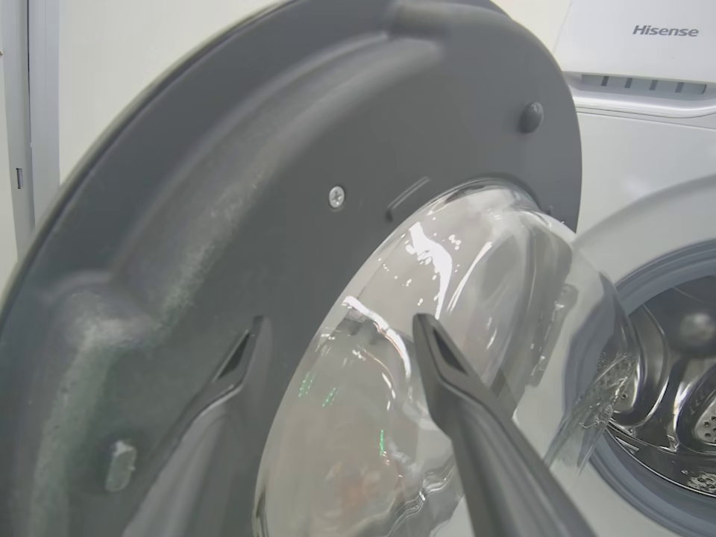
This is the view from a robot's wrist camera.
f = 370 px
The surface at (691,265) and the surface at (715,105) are 127 mm apart.
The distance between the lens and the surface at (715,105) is 288 mm.
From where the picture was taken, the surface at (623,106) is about 317 mm away.
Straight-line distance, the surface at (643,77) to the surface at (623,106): 25 mm.
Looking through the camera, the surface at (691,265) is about 313 mm away.
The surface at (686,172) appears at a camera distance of 305 mm.
